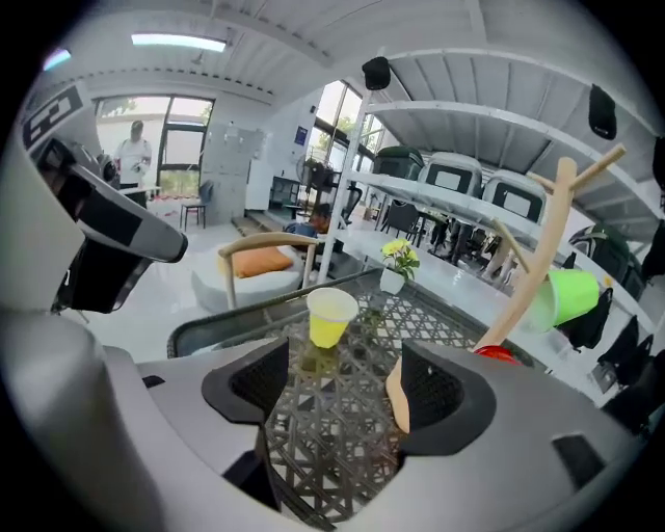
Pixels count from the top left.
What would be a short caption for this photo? Robot gripper facing cups on a mesh surface
Tell me the distance between the camera and the point at pixel 331,317. Roughly 0.197 m.
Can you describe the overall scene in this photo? A fisheye view looks past two dark gripper fingers at a black mesh surface holding a cup and a small pot of yellow flowers, with a wooden stand holding a green cup to the right. Behind it is a bright white room with chairs, large windows and a white rack with bags on it. A person in a light top stands near the windows on the left.
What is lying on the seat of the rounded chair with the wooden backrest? An orange cushion
